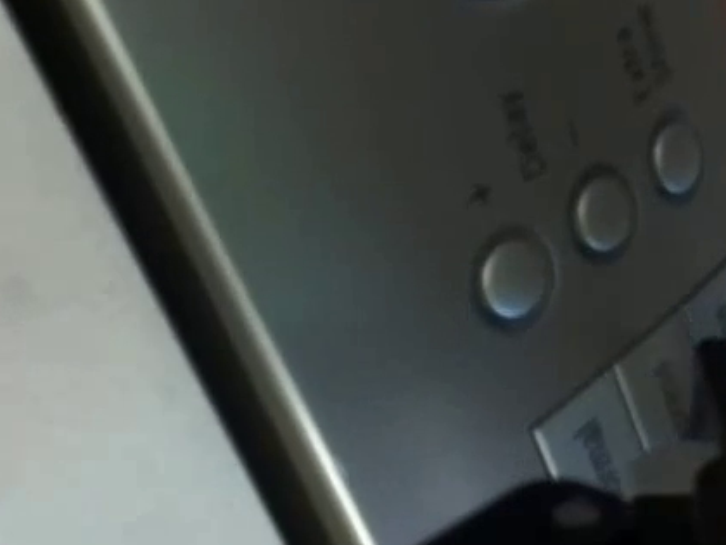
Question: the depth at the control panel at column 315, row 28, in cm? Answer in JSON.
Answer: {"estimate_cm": 13.5}

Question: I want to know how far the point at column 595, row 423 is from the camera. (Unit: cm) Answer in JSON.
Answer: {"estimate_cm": 16.1}

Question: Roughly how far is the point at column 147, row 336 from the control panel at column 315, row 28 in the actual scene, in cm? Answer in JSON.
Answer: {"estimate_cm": 3.7}

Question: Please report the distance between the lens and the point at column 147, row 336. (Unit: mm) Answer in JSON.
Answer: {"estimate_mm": 127}

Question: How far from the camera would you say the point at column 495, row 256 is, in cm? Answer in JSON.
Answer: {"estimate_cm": 15.0}

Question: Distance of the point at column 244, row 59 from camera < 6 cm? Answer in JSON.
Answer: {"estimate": false}

